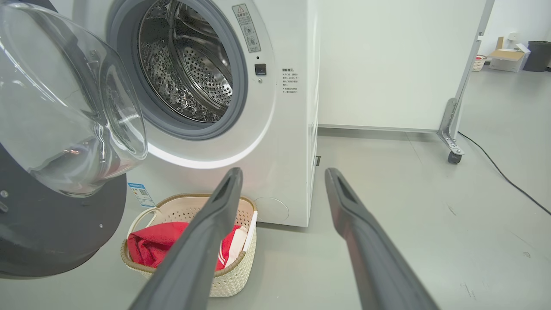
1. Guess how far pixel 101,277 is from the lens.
About 0.521 m
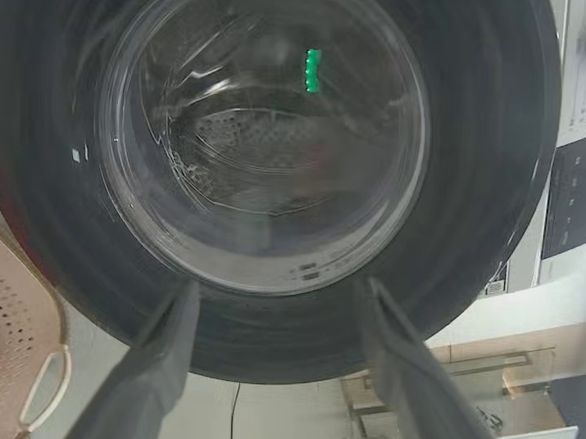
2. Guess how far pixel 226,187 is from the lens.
About 0.432 m
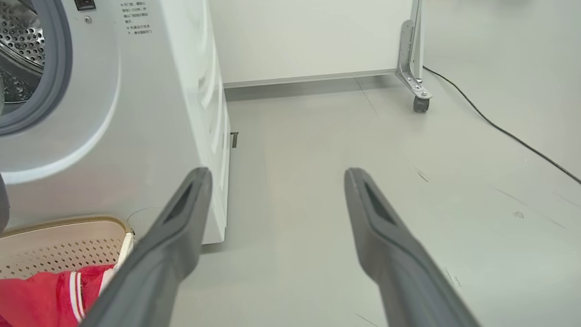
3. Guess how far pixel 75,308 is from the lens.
About 0.461 m
